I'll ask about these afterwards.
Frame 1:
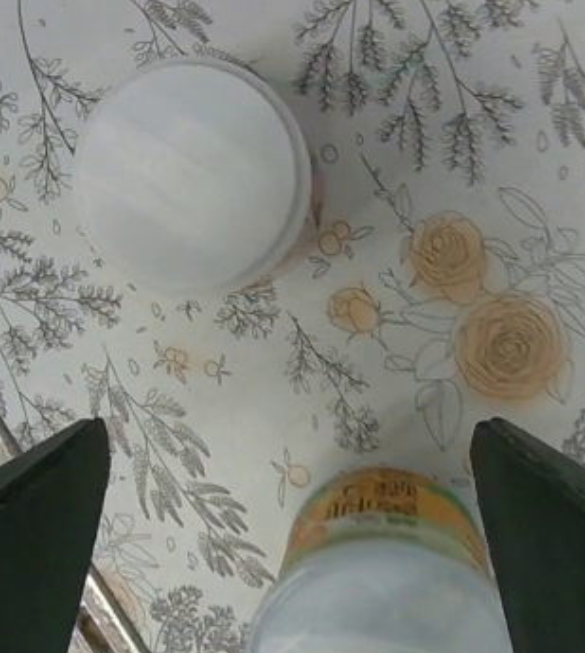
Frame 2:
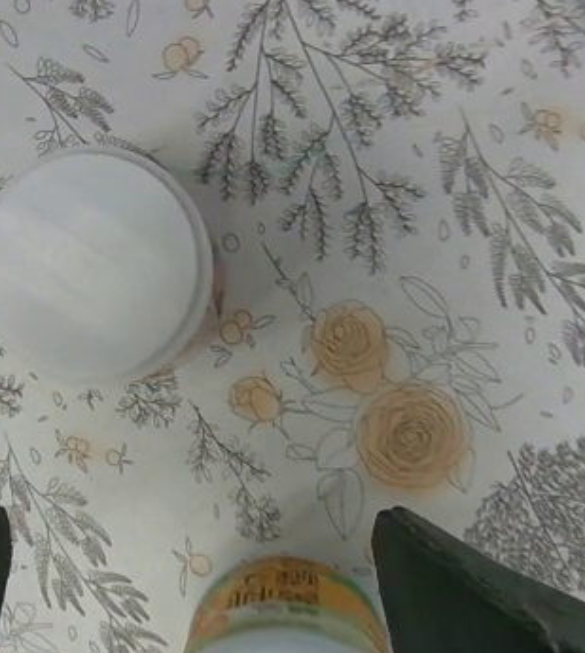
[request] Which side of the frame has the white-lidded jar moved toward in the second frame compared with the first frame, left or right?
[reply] Left.
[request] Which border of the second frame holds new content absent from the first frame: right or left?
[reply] Right.
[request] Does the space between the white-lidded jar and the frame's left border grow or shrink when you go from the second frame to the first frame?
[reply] Grow.
